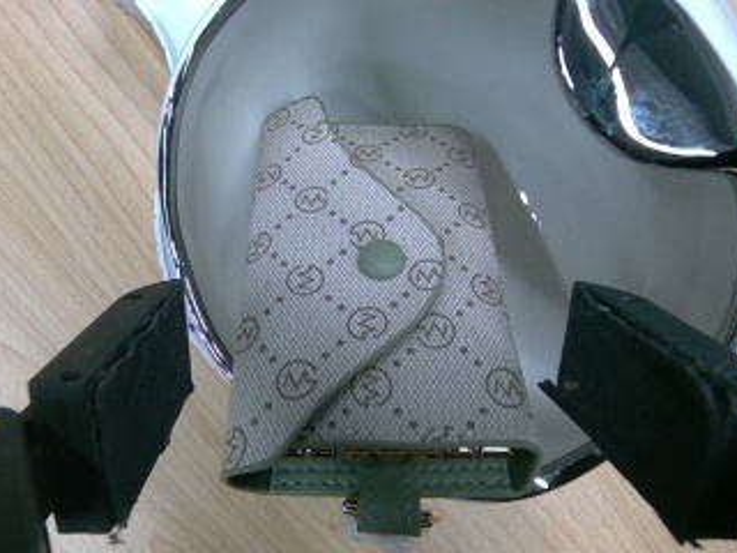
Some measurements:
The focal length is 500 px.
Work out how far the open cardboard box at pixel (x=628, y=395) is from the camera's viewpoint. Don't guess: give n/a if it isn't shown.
n/a
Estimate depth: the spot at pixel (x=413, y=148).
Roughly 14.6 cm
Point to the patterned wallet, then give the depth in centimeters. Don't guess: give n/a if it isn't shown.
(x=367, y=312), 10.6 cm
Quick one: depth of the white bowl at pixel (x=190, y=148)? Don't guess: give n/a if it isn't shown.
Roughly 11.7 cm
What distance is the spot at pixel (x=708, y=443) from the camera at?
Roughly 6.5 cm
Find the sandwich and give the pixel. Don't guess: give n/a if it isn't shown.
n/a
